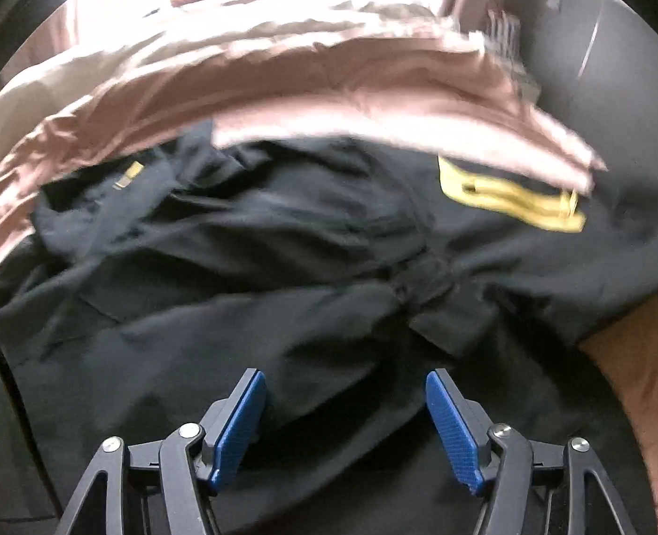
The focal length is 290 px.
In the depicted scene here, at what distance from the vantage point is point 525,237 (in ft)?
0.630

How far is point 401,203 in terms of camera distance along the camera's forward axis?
202 mm

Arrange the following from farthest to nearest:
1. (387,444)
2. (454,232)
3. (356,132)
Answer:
(356,132), (454,232), (387,444)

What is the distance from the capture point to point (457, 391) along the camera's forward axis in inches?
3.44

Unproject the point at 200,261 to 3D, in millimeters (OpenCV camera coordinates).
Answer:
(-76, -5, 160)

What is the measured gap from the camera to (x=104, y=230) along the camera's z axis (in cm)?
18.8

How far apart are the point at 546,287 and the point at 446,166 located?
155mm

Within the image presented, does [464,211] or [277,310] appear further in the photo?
[464,211]

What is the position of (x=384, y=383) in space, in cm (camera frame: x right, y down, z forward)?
(2.6, 5.3, 12.4)

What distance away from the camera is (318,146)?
0.782ft

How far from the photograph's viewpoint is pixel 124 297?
0.148 metres

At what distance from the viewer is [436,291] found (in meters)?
0.140

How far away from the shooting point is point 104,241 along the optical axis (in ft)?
0.590

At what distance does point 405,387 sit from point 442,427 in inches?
1.51

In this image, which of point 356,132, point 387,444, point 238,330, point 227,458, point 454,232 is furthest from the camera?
point 356,132

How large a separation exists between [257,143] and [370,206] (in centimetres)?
12.1

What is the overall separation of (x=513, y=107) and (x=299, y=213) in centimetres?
46.3

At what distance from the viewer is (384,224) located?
0.187 meters

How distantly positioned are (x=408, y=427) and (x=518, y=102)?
565 mm

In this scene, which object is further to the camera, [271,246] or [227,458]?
[271,246]

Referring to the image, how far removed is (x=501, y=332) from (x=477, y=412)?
0.258 ft

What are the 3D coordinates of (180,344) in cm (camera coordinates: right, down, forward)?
(-7.8, 3.8, 13.3)

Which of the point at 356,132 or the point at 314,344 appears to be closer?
the point at 314,344
